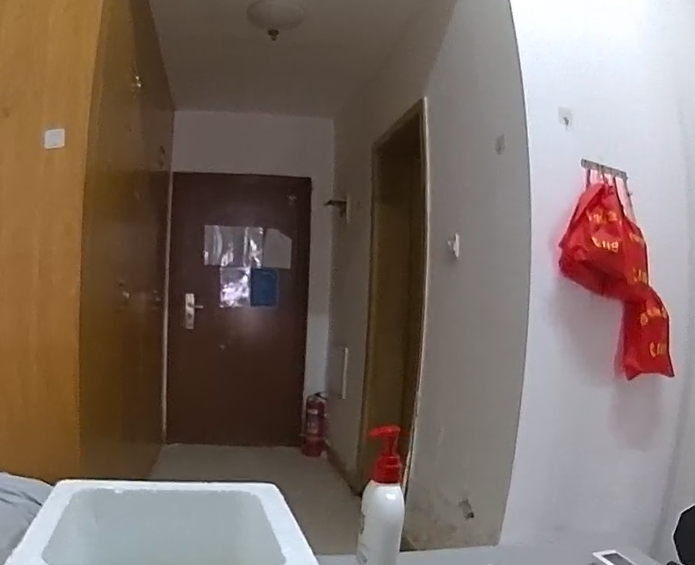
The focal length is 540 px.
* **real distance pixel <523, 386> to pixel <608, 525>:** 64.7 cm
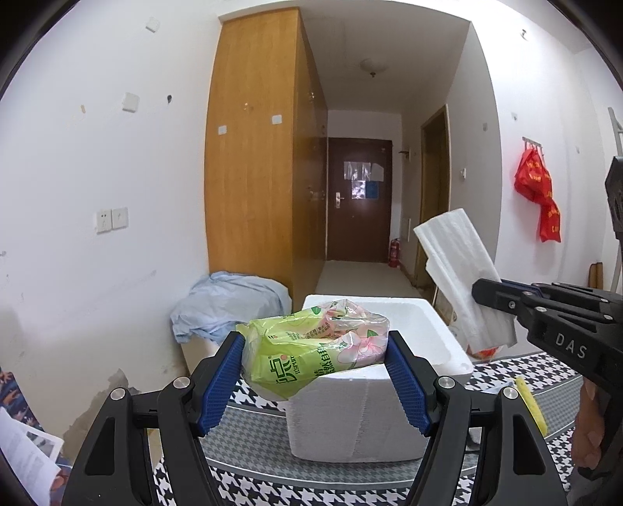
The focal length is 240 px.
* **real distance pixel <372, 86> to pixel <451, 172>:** 167.4 cm
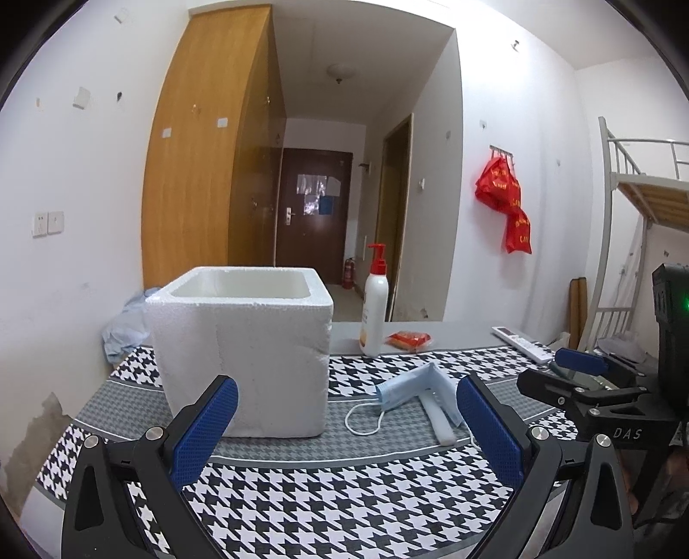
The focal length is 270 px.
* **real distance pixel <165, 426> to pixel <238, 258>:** 150.5 cm
